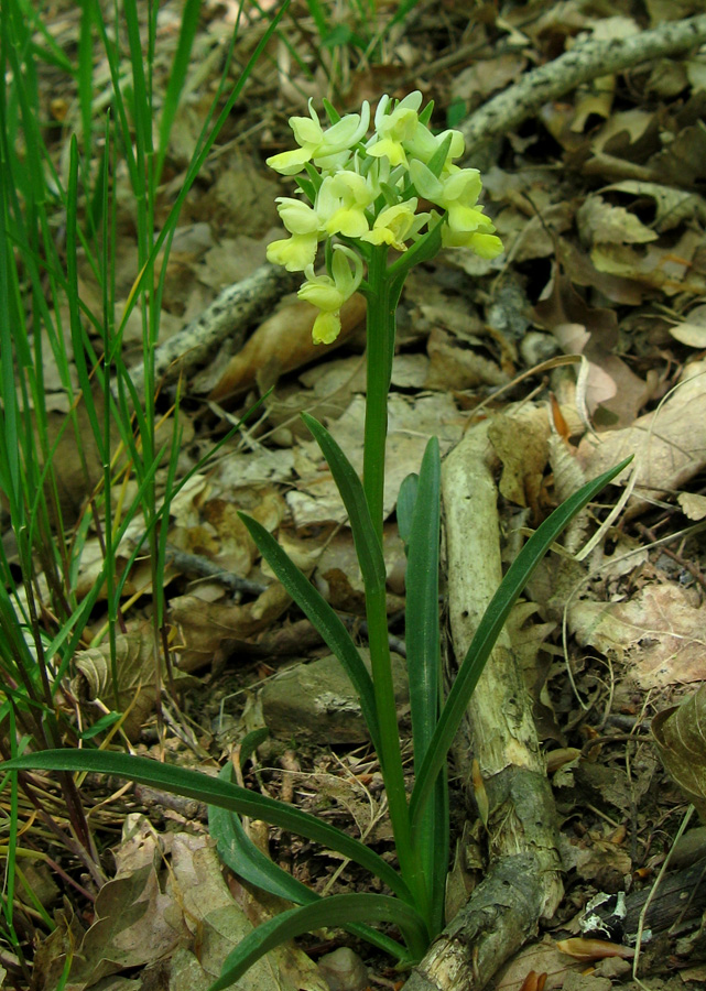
The longest side of the small stone @ <323, 701> is approximately 50 millimeters.
To grasp the dead twig @ <577, 74>, the gripper must open about 17 millimeters.
The actual length of the green stem @ <375, 595> is close to 177 millimeters.
The real-world length of the green leaf @ <427, 668> comes to approximately 145 millimeters.
The green leaf @ <427, 668> measures 9 millimeters across.
Of the green leaf @ <427, 668> and the dead twig @ <577, 74>, the camera is closer to the green leaf.
Comparing how far the small stone @ <323, 701> and the green stem @ <375, 595> are from the camera, the farther is the small stone.
